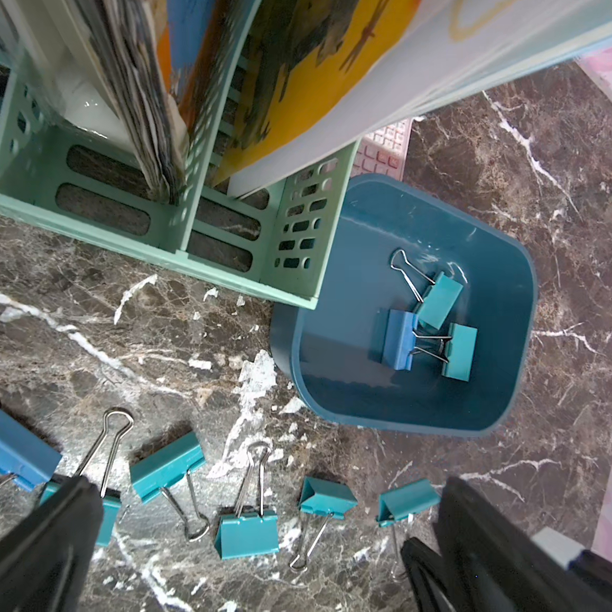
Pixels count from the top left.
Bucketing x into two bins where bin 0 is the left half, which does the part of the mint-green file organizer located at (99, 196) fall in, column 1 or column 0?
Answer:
Column 0
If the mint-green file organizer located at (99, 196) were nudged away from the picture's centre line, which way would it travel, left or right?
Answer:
Left
